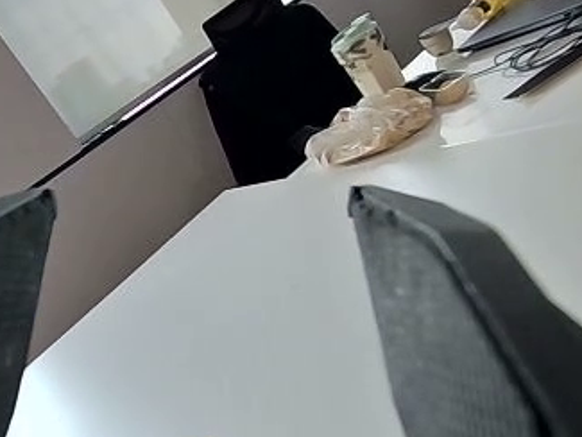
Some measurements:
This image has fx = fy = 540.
Query: what depth is point (393, 282) at
[cm]
Result: 8.8cm.
Query: Find the depth of point (11, 237). [cm]
Result: 7.9cm.
Query: Estimate the camera's range to point (475, 326). [cm]
Result: 6.6cm.
